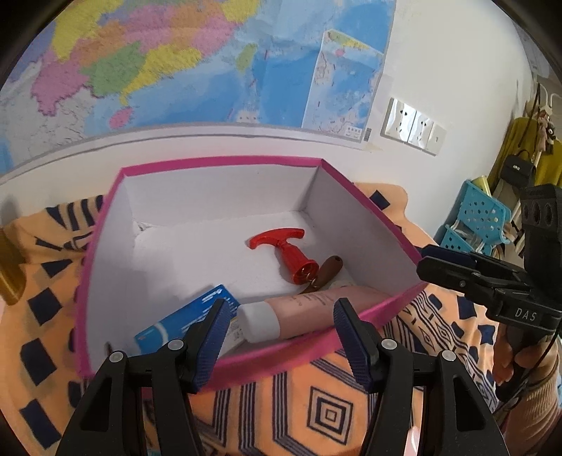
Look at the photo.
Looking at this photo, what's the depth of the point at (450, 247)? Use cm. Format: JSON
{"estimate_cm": 70.3}
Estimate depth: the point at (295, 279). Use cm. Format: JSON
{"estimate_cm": 25.6}
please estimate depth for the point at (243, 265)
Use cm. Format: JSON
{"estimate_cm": 27.0}
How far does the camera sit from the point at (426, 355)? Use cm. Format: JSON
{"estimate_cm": 6.6}
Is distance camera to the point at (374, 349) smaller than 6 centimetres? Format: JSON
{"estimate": false}
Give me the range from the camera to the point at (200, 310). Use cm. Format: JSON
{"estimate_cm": 18.5}
